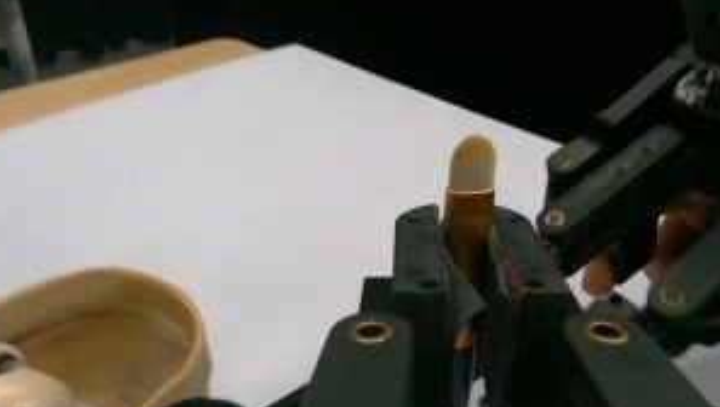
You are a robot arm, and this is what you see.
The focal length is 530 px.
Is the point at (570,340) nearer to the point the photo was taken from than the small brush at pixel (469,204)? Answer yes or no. Yes.
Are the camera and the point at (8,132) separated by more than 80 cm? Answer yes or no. No.
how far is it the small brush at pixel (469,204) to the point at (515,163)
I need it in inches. About 14.9 in.
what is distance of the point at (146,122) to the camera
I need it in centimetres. About 43.2 cm.
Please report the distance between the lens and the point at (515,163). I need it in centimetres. About 45.7 cm.
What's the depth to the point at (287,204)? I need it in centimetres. About 36.9 cm.
